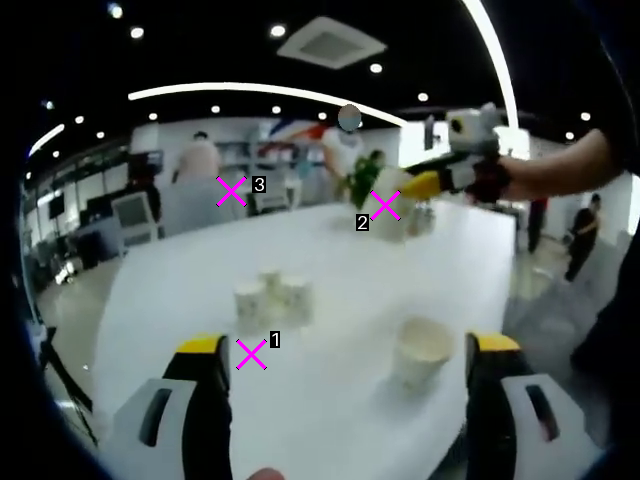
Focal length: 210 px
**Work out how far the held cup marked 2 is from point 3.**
approximately 104.8cm

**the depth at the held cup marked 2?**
approximately 24.5cm

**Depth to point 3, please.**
approximately 102.5cm

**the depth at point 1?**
approximately 28.4cm

